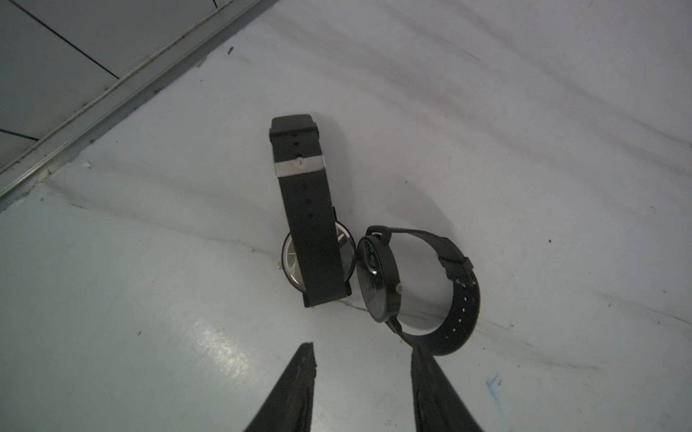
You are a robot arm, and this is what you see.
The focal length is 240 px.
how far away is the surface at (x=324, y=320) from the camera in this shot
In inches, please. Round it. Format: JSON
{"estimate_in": 7}

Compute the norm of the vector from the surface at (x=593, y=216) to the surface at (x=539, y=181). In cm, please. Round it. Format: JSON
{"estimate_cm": 6}

